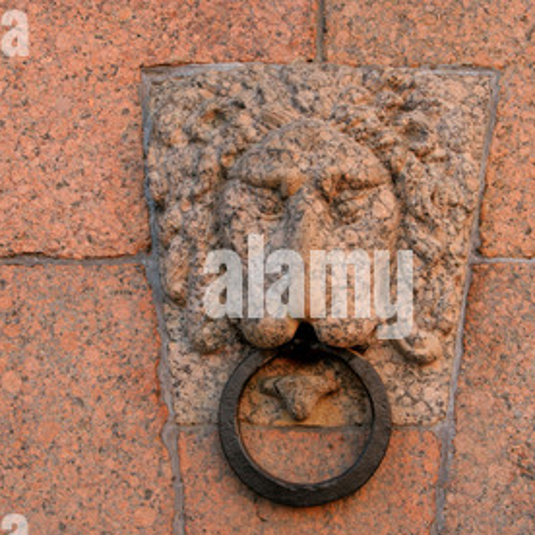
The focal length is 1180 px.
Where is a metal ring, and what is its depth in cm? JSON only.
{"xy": [289, 487], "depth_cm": 134.7}
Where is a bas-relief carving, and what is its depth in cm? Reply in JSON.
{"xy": [316, 200], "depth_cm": 134.5}
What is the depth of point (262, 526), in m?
1.389
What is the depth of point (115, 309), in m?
1.425
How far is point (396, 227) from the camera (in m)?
1.378
